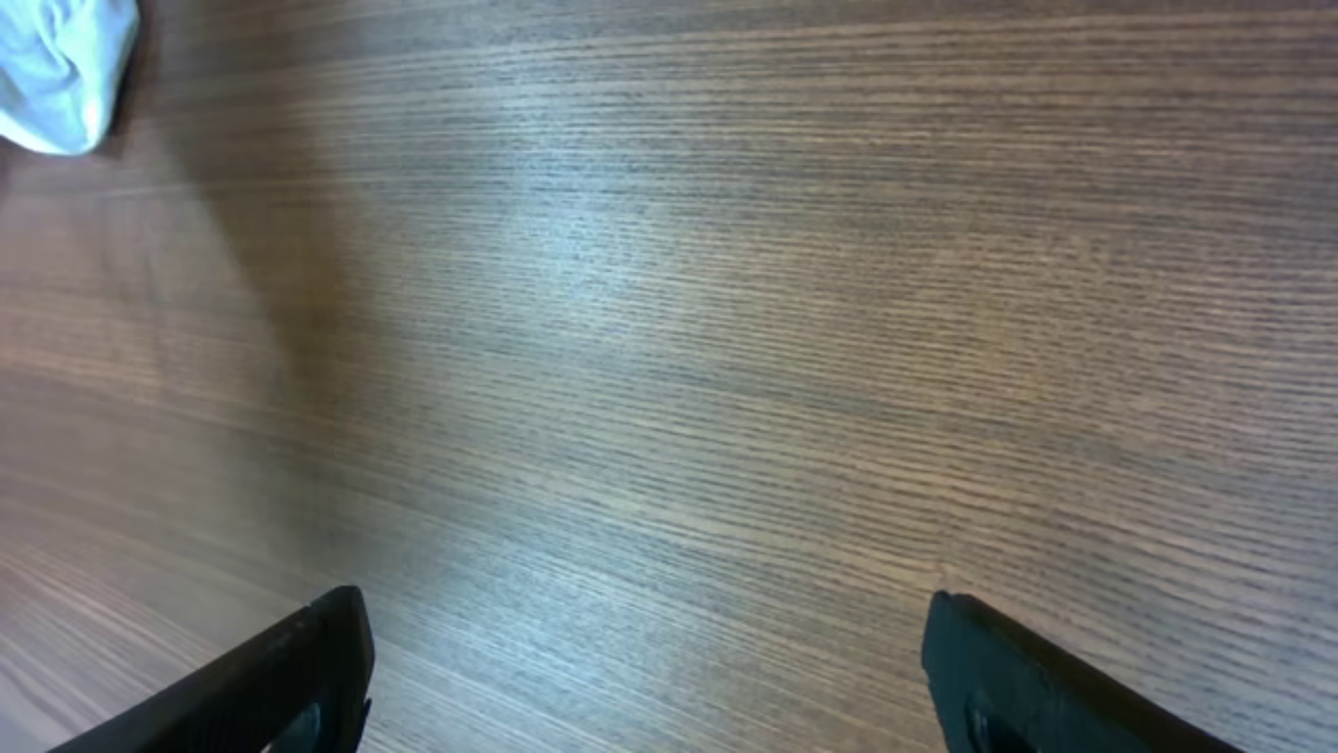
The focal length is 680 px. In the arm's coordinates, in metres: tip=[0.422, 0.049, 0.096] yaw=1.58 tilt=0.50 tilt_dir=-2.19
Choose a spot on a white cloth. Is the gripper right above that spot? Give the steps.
White cloth: at (67, 38)
Going straight down, the gripper lands at: (817, 450)
Gap right in the image ≈ -0.353 m
Gap up in the image ≈ 0.158 m
Image right, in the arm's axes = (cos(yaw), sin(yaw)) = (cos(1.58), sin(1.58)) = (-0.009, 1.000)
Image up, in the arm's axes = (-sin(yaw), cos(yaw)) = (-1.000, -0.009)
Move = gap right * image right + gap up * image up = -0.353 * (-0.009, 1.000) + 0.158 * (-1.000, -0.009) = (-0.155, -0.354) m
Goal = tip + move = (0.422, 0.049) + (-0.155, -0.354) = (0.267, -0.305) m
Length of the move = sqrt((-0.155)^2 + (-0.354)^2) = 0.386 m
Lined up (within 0.02 m)? 0.386 >= 0.02, so no
